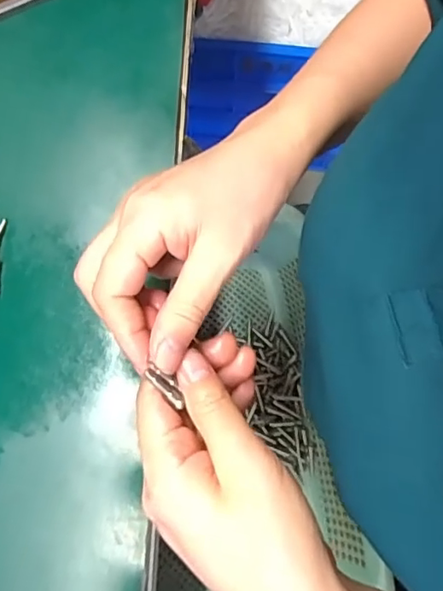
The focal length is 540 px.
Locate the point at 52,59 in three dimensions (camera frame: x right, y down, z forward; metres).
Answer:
(-0.124, -0.171, 0.367)

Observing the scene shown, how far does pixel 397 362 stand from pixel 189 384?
0.094 meters

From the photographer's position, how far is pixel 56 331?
340mm

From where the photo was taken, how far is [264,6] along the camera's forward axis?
741 mm

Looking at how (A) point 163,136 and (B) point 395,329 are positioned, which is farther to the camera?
(A) point 163,136

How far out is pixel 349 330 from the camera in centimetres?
22.9

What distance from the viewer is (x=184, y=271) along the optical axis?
9.82 inches

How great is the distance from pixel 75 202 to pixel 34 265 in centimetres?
4.9

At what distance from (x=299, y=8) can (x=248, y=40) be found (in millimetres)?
104

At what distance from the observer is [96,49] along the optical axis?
37.2cm

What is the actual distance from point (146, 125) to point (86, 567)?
260mm

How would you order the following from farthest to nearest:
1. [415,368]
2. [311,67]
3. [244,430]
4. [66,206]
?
[66,206] → [311,67] → [244,430] → [415,368]

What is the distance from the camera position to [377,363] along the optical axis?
0.722ft

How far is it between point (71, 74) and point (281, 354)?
276 millimetres

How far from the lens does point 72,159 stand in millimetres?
361

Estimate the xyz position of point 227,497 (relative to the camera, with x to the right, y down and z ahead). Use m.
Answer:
(0.002, 0.077, 0.237)

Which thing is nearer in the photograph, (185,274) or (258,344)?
(185,274)

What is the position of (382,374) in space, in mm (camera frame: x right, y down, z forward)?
(61, 28, 219)

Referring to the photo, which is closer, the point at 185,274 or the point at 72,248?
the point at 185,274

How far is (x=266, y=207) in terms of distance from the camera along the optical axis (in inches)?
10.00

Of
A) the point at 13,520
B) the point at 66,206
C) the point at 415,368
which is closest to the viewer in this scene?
the point at 415,368

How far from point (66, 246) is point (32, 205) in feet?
0.124

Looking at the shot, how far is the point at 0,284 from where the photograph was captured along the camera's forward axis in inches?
13.52
